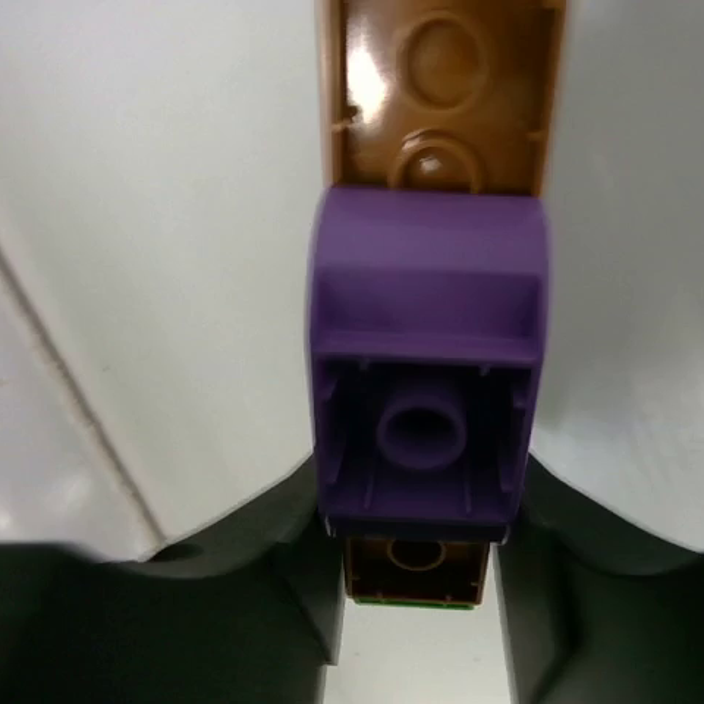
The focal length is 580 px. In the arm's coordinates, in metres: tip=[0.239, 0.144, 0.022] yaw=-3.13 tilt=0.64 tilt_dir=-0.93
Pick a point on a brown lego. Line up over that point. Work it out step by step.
Brown lego: at (442, 74)
Spot straight below the gripper: (470, 388)
Offset right in the picture: about 0.024 m, ignoring height (the point only appears left of the landing spot because of the viewpoint)
Offset up in the picture: about 0.081 m
Picture right, in the arm's axes = (cos(yaw), sin(yaw)) = (cos(-3.13), sin(-3.13)) = (-1.000, -0.012)
Picture up, in the arm's axes = (-sin(yaw), cos(yaw)) = (0.012, -1.000)
Move = offset right * picture right + offset up * picture up = 0.024 * (-1.000, -0.012) + 0.081 * (0.012, -1.000) = (-0.023, -0.081) m
New position = tip + move = (0.239, 0.144) + (-0.023, -0.081) = (0.216, 0.063) m
Distance to move = sqrt((-0.023)^2 + (-0.081)^2) = 0.084 m
Lined up to begin with (within 0.02 m)? 0.084 >= 0.02, so no
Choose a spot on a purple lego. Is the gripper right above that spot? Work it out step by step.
Purple lego: at (427, 338)
Spot straight below the gripper: (470, 388)
Offset right in the picture: about 0.027 m, ignoring height (the point only appears left of the landing spot because of the viewpoint)
Offset up in the picture: about 0.048 m
Picture right, in the arm's axes = (cos(yaw), sin(yaw)) = (cos(-3.13), sin(-3.13)) = (-1.000, -0.012)
Picture up, in the arm's axes = (-sin(yaw), cos(yaw)) = (0.012, -1.000)
Move = offset right * picture right + offset up * picture up = 0.027 * (-1.000, -0.012) + 0.048 * (0.012, -1.000) = (-0.026, -0.048) m
New position = tip + move = (0.239, 0.144) + (-0.026, -0.048) = (0.213, 0.096) m
Distance to move = sqrt((-0.026)^2 + (-0.048)^2) = 0.055 m
Lined up (within 0.02 m)? 0.055 >= 0.02, so no
